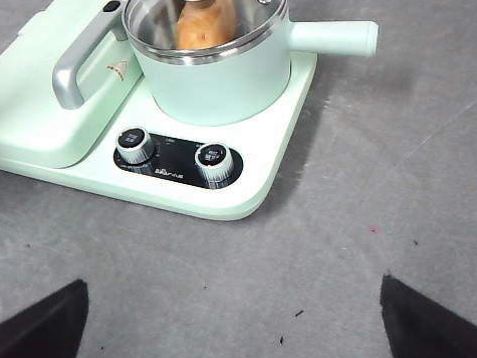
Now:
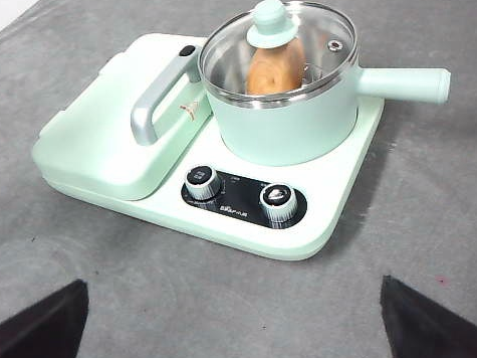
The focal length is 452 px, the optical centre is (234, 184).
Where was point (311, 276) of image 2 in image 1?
[250, 234]
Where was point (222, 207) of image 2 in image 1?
[157, 170]
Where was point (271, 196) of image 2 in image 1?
[207, 156]
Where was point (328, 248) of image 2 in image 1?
[266, 206]
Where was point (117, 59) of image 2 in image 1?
[37, 18]
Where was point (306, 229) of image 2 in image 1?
[243, 188]
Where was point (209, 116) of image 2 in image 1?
[139, 76]
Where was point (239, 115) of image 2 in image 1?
[170, 73]
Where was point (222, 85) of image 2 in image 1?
[150, 42]
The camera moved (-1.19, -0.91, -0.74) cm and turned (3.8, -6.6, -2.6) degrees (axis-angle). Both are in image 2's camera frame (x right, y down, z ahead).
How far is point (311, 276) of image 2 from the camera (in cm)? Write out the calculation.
In image 1: (250, 234)
Lens distortion: small
Corrected for the turn = (250, 234) rotated by (-3.8, 6.6, 2.6) degrees = (300, 267)
Shift in x = 300 − 311 = -11 px
Pixels from centre = 300 − 234 = 66 px
Depth = (focal length × move right − pixels from centre × move ahead) / shift = (452 × (-1.19) − 66 × (-0.74)) / (-11) = (-537.88 − (-48.84)) / (-11) = -489.04 / (-11) = 44.5 cm
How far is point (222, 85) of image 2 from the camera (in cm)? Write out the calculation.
In image 1: (150, 42)
Lens distortion: small
Corrected for the turn = (150, 42) rotated by (-3.8, 6.6, 2.6) degrees = (210, 74)
Shift in x = 210 − 222 = -12 px
Pixels from centre = 210 − 234 = -24 px
Depth = (focal length × move right − pixels from centre × move ahead) / shift = (452 × (-1.19) − (-24) × (-0.74)) / (-12) = (-537.88 − 17.76) / (-12) = -555.64 / (-12) = 46.3 cm
